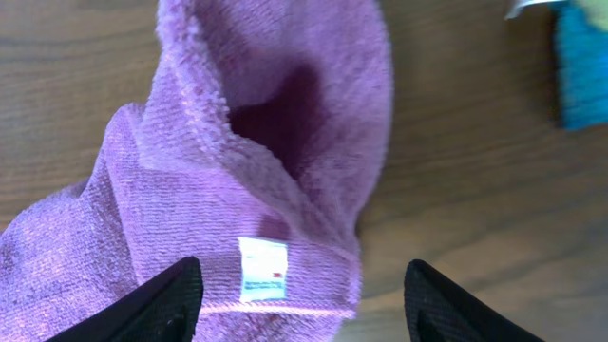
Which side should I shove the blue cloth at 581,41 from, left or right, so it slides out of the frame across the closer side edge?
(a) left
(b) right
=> a
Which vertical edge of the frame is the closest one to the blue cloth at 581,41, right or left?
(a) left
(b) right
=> b
